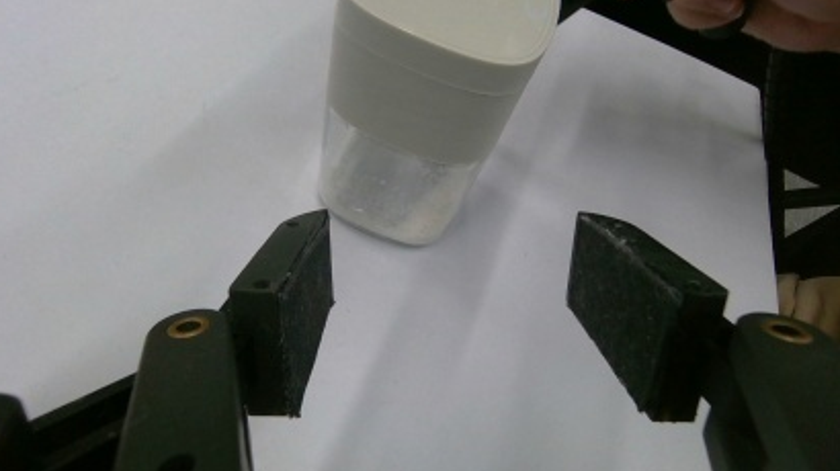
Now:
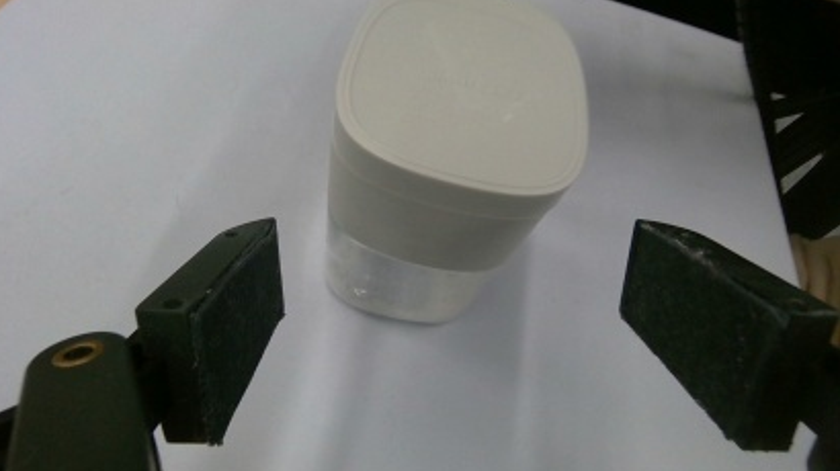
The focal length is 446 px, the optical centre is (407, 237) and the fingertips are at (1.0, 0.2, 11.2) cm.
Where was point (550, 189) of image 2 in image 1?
[523, 60]
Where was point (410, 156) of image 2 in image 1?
[400, 17]
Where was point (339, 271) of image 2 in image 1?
[331, 175]
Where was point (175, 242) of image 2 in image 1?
[193, 137]
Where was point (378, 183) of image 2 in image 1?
[372, 46]
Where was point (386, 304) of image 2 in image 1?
[373, 215]
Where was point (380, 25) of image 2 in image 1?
out of view
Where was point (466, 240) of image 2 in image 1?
[446, 118]
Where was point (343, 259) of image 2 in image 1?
[335, 158]
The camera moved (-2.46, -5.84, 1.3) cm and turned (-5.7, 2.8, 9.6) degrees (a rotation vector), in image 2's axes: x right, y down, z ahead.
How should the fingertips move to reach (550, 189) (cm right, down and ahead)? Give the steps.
Same point in image 1: (523, 60)
Lens distortion: small
Corrected for the turn = (523, 60) rotated by (5.7, -2.8, -9.6) degrees = (469, -7)
Shift in y = -7 − 189 = -196 px
Pixels from centre = -7 − 237 = -244 px
Depth = (focal length × move down − pixels from centre × move ahead) / shift = (446 × (-5.84) − (-244) × 1.3) / (-196) = (-2604.64 − (-317.2)) / (-196) = -2287.44 / (-196) = 11.7 cm
Right of the camera = (x − centre x) × depth / focal length = (550 − 407) × 11.7 / 446 = 3.8 cm
Down from the camera = (y − centre y) × depth / focal length = (189 − 237) × 11.7 / 446 = -1.3 cm
From the fingertips = (right, down, depth) − fingertips = (3.8, -1.3, 11.7) − (1.0, 0.2, 11.2) = (2.8, -1.5, 0.5) cm
Between the fingers? maybe
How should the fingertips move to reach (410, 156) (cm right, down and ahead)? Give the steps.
Same point in image 1: (400, 17)
Lens distortion: small
Corrected for the turn = (400, 17) rotated by (5.7, -2.8, -9.6) degrees = (335, -36)
Shift in y = -36 − 156 = -192 px
Pixels from centre = -36 − 237 = -273 px
Depth = (focal length × move down − pixels from centre × move ahead) / shift = (446 × (-5.84) − (-273) × 1.3) / (-192) = (-2604.64 − (-354.9)) / (-192) = -2249.74 / (-192) = 11.7 cm
Right of the camera = (x − centre x) × depth / focal length = (410 − 407) × 11.7 / 446 = 0.1 cm
Down from the camera = (y − centre y) × depth / focal length = (156 − 237) × 11.7 / 446 = -2.1 cm
From the fingertips = (right, down, depth) − fingertips = (0.1, -2.1, 11.7) − (1.0, 0.2, 11.2) = (-0.9, -2.3, 0.5) cm
Between the fingers? no
